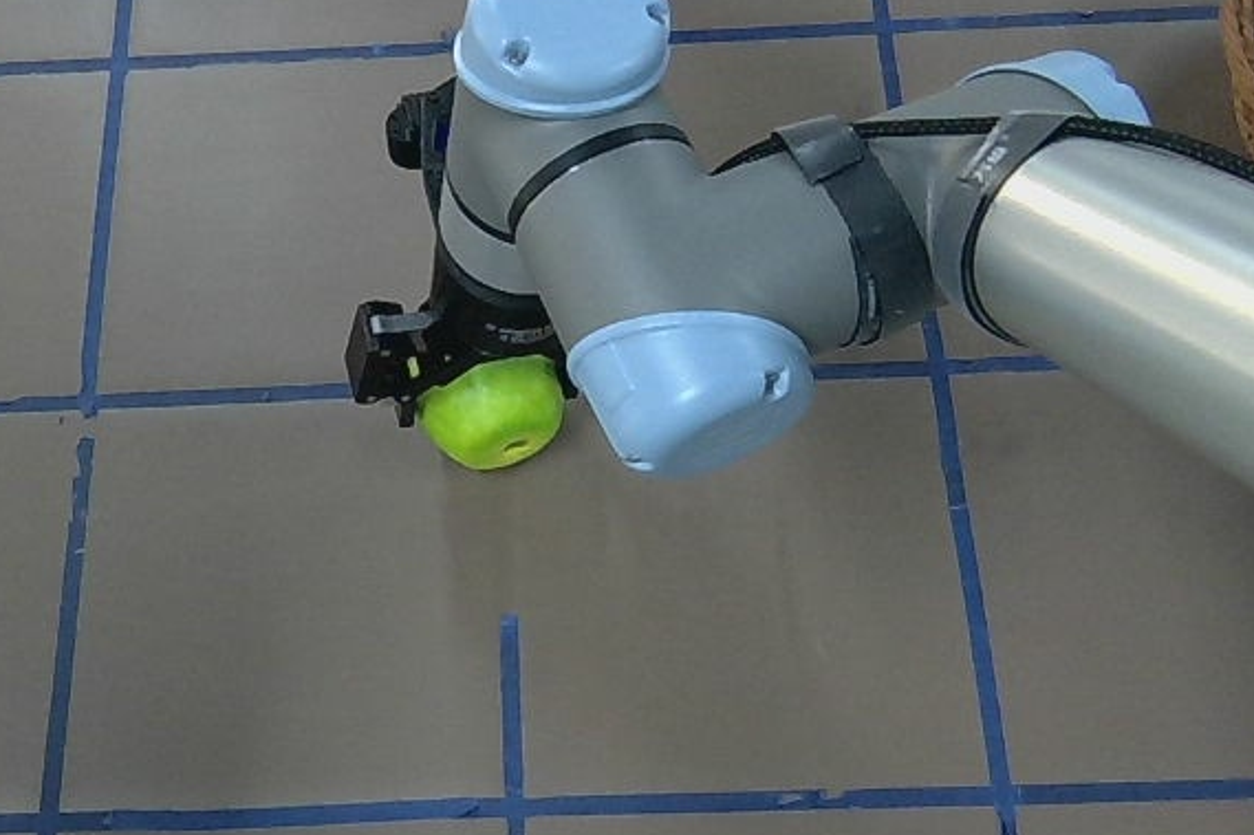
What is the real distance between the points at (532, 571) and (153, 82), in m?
0.410
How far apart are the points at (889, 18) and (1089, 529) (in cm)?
35.5
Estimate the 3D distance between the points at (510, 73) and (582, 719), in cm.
38.5
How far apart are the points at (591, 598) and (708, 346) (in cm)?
34.1
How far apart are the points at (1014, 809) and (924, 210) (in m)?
0.381
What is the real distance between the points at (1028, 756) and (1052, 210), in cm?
40.1
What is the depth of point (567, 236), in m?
0.543
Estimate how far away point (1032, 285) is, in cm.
48.2
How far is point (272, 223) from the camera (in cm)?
94.1
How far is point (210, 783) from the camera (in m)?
0.800
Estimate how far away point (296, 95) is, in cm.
98.1
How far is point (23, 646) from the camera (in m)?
0.836
